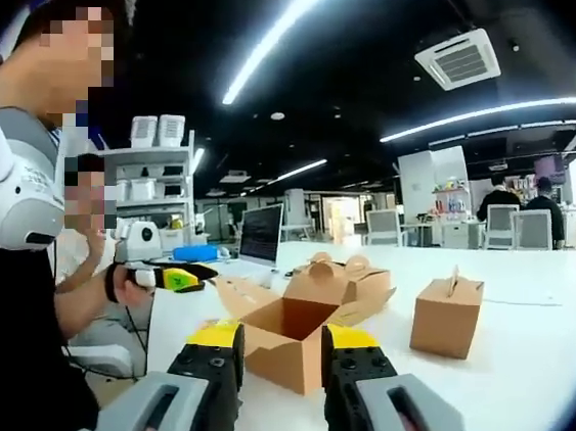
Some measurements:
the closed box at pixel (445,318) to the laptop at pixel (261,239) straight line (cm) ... 77
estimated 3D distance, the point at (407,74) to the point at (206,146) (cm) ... 379
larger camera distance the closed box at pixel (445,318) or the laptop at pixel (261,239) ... laptop
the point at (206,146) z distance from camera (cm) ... 402
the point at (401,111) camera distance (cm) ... 294
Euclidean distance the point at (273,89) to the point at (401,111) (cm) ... 211
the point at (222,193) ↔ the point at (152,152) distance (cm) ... 379
